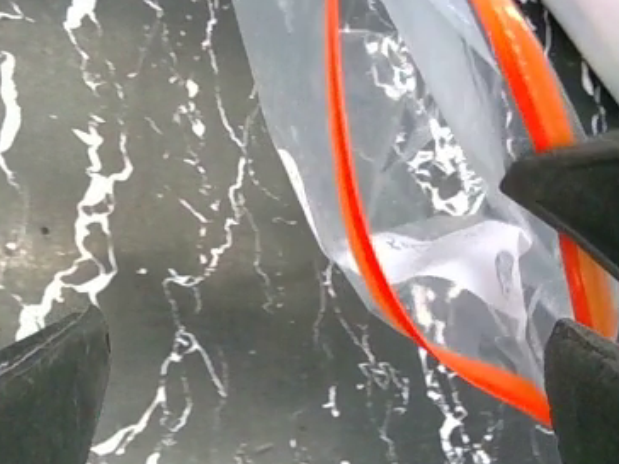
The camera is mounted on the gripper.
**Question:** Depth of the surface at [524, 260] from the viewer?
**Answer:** Depth: 238 millimeters.

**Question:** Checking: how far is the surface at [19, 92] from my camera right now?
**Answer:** 349 millimeters, roughly.

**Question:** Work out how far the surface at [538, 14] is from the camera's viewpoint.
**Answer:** 531 millimeters from the camera.

